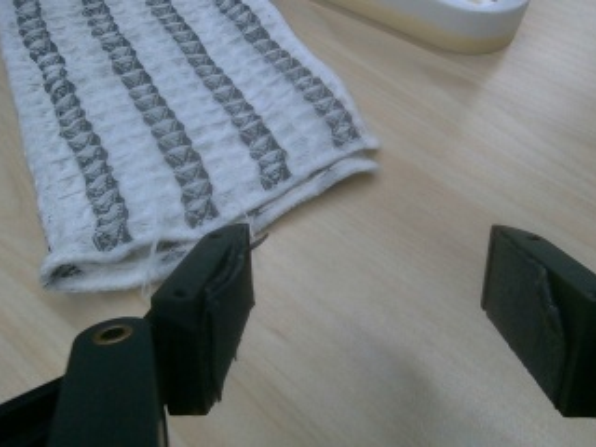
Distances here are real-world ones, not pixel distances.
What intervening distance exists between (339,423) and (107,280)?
3.73 inches

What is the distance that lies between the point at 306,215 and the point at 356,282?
3.6 cm

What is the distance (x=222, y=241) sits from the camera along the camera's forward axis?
0.089 meters

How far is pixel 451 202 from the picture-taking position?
0.553 ft

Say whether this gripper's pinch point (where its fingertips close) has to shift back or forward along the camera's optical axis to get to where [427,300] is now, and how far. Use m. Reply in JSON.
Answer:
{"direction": "forward", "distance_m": 0.036}

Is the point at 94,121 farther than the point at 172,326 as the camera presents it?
Yes

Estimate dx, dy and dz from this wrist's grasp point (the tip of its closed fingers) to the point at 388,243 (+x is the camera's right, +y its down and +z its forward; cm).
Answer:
(1.8, 0.1, 4.9)

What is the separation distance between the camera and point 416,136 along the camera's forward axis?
0.189 m

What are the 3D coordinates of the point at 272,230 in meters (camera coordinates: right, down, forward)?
(-0.010, 0.003, 0.167)

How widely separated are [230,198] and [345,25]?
0.138 meters

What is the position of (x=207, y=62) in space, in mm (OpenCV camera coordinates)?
(-47, -85, 217)

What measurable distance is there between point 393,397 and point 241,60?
0.180 m

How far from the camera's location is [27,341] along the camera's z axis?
14.9 centimetres

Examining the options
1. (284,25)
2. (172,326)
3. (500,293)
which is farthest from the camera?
(284,25)

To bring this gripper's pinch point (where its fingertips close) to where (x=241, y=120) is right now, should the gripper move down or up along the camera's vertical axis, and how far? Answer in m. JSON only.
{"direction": "up", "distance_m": 0.055}

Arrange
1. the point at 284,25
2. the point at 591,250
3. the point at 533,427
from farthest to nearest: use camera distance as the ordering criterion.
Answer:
1. the point at 284,25
2. the point at 591,250
3. the point at 533,427

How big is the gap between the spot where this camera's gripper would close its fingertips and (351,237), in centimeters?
5.2

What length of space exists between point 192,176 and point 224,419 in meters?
0.095

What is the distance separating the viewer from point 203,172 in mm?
176

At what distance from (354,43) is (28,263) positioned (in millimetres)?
191

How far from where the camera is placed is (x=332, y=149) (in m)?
0.177

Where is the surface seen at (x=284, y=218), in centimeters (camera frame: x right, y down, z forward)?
(-0.5, -0.2, 17.0)

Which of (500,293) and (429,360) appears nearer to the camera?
(500,293)

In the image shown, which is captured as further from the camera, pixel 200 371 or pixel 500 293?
pixel 500 293

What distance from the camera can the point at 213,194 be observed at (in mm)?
170

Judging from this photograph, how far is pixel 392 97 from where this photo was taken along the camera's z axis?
0.203m

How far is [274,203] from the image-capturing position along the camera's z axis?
0.171m
